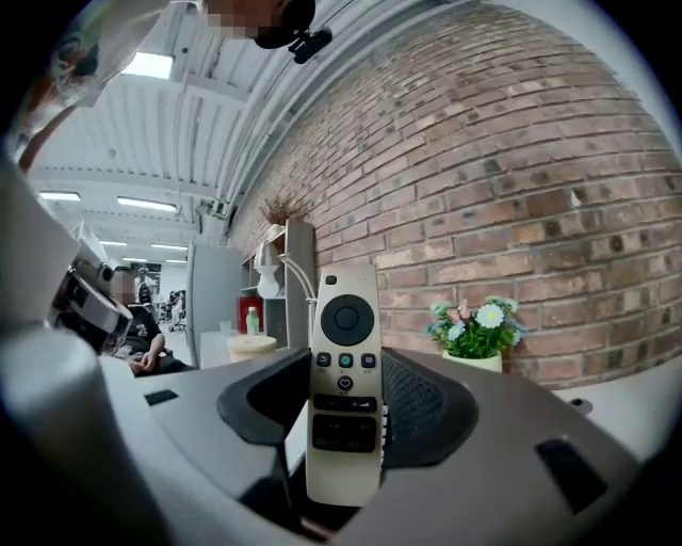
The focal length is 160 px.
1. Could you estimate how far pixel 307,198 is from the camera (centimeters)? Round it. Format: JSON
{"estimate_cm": 81}
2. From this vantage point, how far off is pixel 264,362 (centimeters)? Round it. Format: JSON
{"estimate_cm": 8}
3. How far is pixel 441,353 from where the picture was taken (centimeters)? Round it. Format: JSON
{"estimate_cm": 34}
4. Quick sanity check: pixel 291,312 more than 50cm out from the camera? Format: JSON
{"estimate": true}
